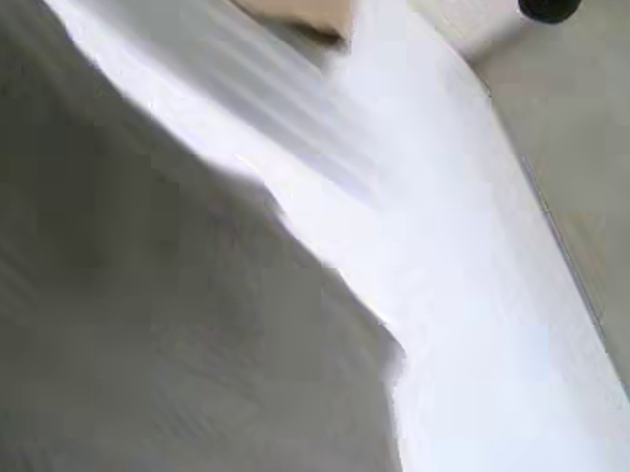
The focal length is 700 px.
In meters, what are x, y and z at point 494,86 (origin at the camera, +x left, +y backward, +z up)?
(-0.220, -0.868, 0.185)

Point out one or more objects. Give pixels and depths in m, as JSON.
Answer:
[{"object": "grey terry towel", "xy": [50, 432], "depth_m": 0.163}]

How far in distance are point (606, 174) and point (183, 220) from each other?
0.602m

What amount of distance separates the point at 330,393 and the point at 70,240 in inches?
4.48

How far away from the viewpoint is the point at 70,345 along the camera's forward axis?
18.0cm

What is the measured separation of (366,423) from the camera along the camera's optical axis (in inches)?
10.65

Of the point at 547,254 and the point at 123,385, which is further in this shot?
the point at 547,254

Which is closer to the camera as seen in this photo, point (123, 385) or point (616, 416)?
point (123, 385)

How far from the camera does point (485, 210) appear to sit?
0.566m

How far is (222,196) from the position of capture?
26.8 centimetres

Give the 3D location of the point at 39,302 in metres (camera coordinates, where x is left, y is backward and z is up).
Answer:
(0.072, -0.179, -0.017)

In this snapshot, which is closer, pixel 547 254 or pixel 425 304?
pixel 425 304

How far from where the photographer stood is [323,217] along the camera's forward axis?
0.327 metres

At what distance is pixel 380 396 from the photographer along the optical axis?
28.9cm

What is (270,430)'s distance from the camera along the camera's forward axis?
0.225m

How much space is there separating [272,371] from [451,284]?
0.661 ft

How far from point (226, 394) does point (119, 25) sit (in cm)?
15.3

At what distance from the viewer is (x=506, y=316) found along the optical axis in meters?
0.473
